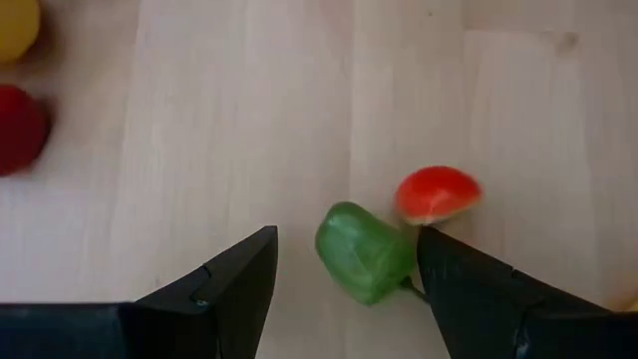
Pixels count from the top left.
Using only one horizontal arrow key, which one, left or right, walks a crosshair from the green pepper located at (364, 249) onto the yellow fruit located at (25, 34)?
left

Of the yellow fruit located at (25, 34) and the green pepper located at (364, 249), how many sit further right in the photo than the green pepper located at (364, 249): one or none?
none

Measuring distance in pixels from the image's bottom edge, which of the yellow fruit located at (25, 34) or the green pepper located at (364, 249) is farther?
the yellow fruit

